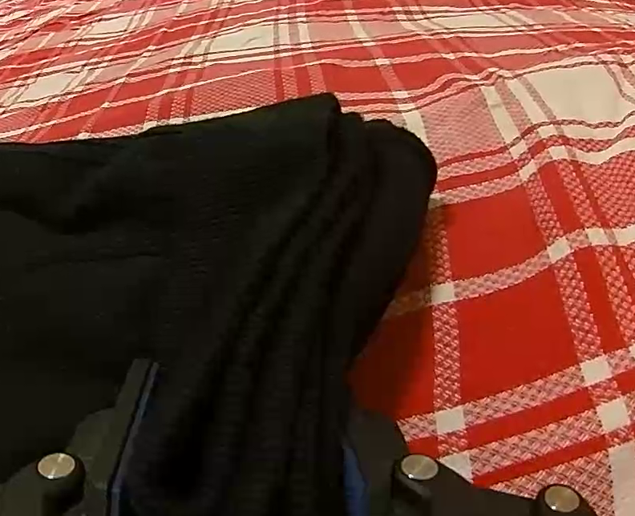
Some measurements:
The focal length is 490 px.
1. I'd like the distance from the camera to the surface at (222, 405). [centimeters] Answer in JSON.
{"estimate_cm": 9.7}
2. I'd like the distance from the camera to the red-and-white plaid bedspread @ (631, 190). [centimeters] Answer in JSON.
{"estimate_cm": 14.3}
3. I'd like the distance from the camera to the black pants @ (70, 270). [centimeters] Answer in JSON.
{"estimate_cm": 13.0}
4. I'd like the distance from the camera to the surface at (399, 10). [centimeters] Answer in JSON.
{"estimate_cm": 32.9}
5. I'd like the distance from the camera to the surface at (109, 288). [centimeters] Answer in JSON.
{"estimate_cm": 12.5}
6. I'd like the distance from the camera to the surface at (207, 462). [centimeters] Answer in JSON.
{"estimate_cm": 9.0}
